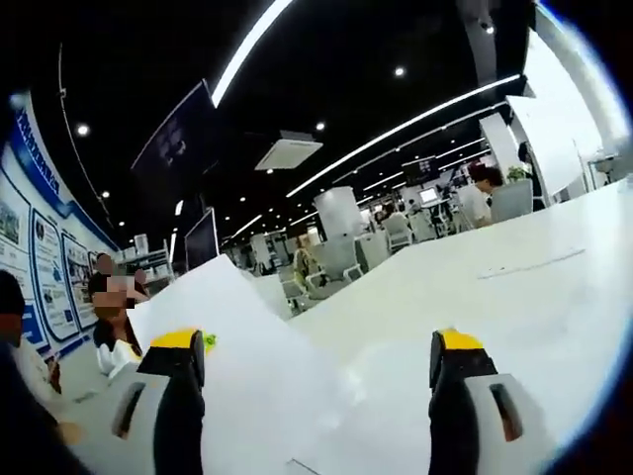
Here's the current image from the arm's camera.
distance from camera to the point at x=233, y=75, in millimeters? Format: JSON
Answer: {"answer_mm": 1329}
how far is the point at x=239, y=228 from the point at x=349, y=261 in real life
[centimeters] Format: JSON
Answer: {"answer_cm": 348.2}
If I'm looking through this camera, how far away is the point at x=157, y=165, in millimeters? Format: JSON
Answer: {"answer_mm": 642}
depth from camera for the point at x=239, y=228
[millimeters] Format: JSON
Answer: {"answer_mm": 4949}
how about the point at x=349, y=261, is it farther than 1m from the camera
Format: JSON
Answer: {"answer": true}
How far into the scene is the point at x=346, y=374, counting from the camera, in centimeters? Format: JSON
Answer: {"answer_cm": 24.0}
